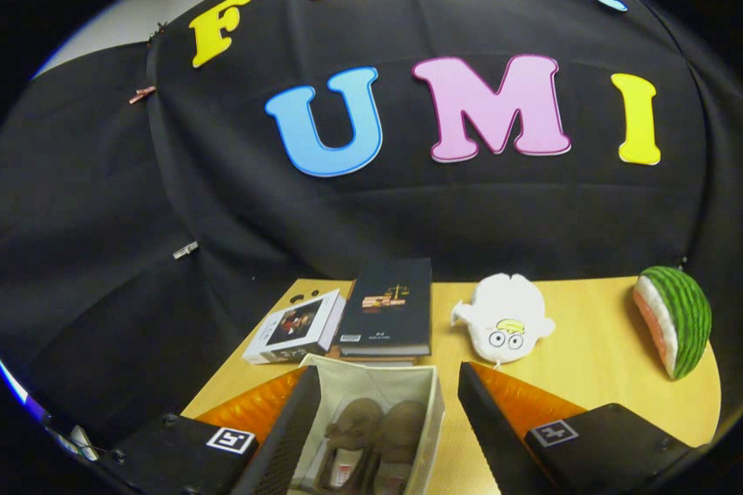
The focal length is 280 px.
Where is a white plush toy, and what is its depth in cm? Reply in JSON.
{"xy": [504, 313], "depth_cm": 45.8}
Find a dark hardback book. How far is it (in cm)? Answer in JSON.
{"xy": [384, 324], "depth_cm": 48.3}
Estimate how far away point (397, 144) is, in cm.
63.7
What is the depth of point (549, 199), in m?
0.633
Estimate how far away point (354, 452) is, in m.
0.331
